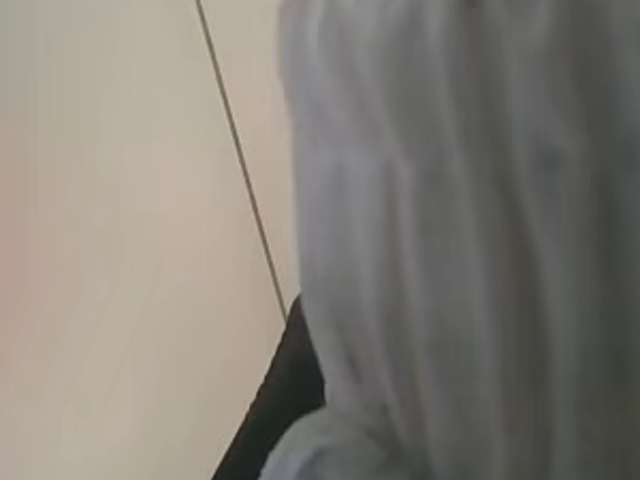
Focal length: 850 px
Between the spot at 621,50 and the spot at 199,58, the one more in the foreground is the spot at 621,50.
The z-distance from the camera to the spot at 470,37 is eight centimetres.
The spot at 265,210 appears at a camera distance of twenty-nine centimetres.
